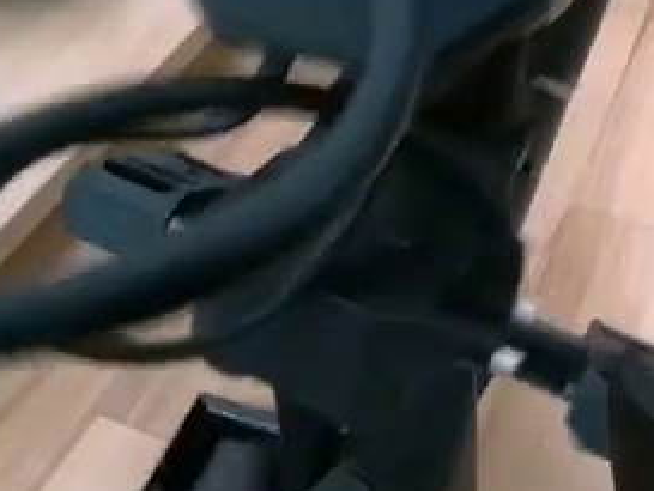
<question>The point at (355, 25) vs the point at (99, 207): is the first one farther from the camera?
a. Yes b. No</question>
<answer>b.</answer>
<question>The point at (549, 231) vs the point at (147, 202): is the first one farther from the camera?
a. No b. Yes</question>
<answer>b.</answer>
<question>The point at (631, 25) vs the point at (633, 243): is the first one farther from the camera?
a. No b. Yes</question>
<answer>b.</answer>
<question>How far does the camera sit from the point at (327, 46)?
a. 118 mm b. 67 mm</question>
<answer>a.</answer>
